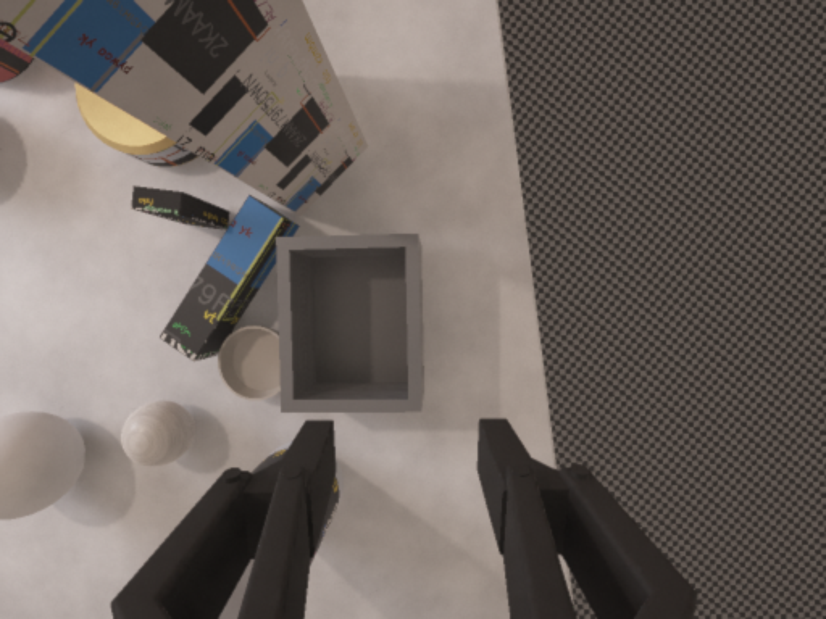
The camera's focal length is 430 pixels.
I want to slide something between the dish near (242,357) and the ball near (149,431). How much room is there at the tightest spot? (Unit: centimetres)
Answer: 3.3
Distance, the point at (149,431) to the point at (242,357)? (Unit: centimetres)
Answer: 7.1
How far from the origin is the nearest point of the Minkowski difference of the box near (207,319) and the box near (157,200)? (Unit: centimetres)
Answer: 1.4
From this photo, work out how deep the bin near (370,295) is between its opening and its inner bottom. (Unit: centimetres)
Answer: 4.9
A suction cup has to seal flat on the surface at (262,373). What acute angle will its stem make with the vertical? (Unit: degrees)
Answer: 0
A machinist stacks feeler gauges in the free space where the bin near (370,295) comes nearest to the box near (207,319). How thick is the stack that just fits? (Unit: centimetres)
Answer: 1.2
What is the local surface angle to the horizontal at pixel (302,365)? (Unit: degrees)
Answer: 90
